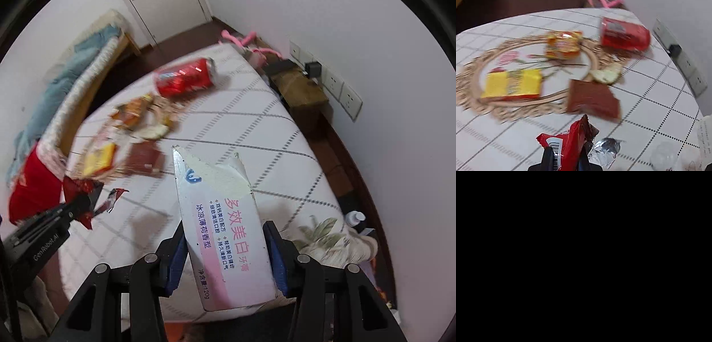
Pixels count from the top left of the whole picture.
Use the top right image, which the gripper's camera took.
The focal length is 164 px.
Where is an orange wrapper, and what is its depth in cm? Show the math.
Pixel: (563, 48)
Endpoints: (546, 46), (580, 46)
Apparent size = 580 - 546 = 34 px
True size ≈ 6.5 cm
Distance = focal length * true size / apparent size = 164 * 6.5 / 34 = 31.4 cm
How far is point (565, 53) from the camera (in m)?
0.294
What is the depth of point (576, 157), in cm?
10.7
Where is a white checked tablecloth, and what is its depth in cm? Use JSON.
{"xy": [482, 146], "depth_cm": 23.0}
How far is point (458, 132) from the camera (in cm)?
24.0
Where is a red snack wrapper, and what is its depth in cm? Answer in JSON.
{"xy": [569, 154], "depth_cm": 10.7}
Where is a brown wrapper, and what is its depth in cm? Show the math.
Pixel: (593, 100)
Endpoints: (568, 95), (620, 105)
Apparent size = sqrt((620 - 568)^2 + (105 - 95)^2) = 53 px
True size ≈ 8.6 cm
Distance = focal length * true size / apparent size = 164 * 8.6 / 53 = 26.6 cm
